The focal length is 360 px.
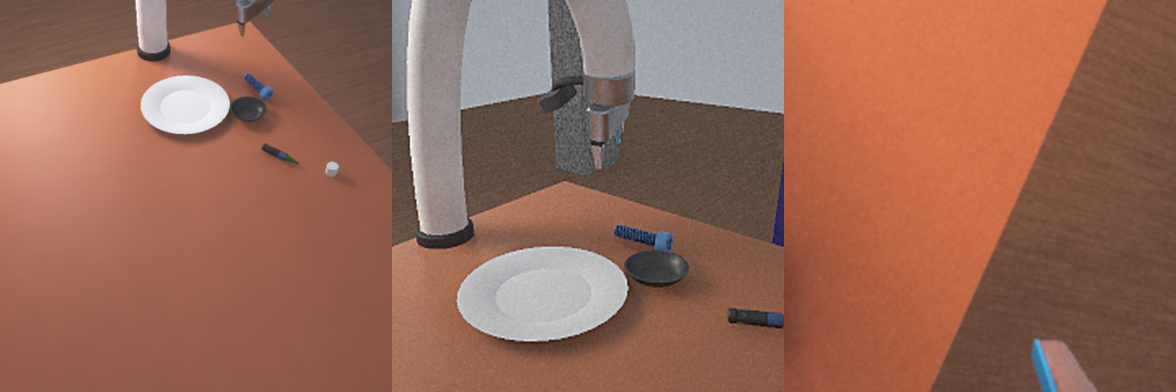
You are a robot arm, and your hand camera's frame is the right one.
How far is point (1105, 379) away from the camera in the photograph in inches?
65.25

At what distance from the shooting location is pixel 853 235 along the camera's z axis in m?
0.21

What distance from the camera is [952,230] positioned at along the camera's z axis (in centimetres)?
23.2

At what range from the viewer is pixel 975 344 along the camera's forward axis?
4.418 ft

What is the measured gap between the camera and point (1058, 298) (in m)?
1.39

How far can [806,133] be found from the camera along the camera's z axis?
0.18m

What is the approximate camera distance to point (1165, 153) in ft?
4.20

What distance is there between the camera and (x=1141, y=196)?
131.8 cm
